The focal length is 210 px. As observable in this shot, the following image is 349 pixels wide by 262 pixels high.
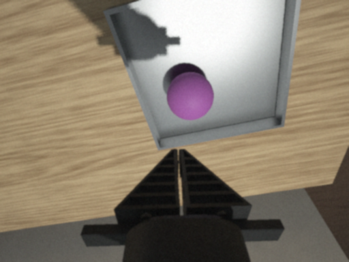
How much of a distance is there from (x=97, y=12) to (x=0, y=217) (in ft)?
1.969

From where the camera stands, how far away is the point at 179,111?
0.893ft

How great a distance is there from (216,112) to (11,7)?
1.023ft

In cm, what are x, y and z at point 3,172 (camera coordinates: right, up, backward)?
(-36.2, -8.7, -43.4)

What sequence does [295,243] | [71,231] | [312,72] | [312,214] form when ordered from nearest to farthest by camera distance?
[312,72], [295,243], [312,214], [71,231]

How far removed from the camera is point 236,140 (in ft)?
1.298

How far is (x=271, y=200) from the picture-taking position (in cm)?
66.1

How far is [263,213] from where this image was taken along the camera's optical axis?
0.635 meters

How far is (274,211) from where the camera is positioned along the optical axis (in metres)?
0.633

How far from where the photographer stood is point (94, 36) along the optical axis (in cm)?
27.3

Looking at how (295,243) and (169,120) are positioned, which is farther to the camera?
(295,243)

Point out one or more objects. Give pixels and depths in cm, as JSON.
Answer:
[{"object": "ball", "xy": [190, 96], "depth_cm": 25.8}, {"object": "tray", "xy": [214, 50], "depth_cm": 28.4}]

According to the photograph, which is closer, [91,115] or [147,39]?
[147,39]

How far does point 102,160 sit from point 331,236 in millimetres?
623

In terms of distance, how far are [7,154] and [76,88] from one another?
22.5 cm

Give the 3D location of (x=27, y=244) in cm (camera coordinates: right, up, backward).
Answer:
(-52.7, -40.6, -73.3)

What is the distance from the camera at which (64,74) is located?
0.997 feet

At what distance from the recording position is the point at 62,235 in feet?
2.391
